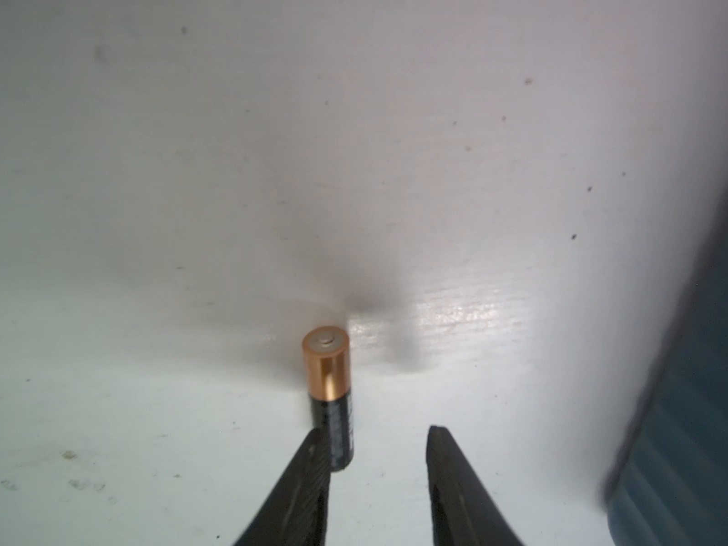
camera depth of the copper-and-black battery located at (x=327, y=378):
92 millimetres
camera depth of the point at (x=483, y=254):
88 millimetres
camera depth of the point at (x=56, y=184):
77 millimetres
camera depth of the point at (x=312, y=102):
71 millimetres
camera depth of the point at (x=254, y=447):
118 millimetres
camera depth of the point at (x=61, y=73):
68 millimetres
